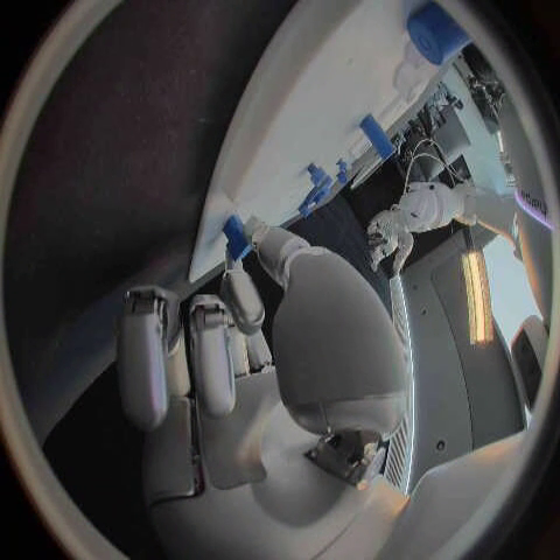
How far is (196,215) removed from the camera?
3.78 inches

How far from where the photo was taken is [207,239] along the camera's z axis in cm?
12.1

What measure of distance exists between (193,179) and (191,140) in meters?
0.020

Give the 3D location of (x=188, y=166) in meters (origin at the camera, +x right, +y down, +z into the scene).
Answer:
(-0.042, -0.045, 0.063)

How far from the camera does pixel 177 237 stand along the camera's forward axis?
0.096 metres

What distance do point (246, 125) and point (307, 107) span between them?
0.029 m

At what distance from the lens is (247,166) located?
66 millimetres

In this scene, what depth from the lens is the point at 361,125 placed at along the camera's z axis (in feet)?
0.353

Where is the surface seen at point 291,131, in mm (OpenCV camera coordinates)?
(8, -58, 64)

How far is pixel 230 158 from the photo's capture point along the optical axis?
0.068 meters

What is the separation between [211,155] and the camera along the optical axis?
68mm

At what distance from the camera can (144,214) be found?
6.0cm

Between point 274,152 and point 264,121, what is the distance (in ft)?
0.057

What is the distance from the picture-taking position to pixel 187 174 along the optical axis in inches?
2.59

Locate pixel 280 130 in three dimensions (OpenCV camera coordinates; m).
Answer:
(0.002, -0.053, 0.058)

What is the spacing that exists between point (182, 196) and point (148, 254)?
0.040 meters

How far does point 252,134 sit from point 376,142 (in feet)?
0.408
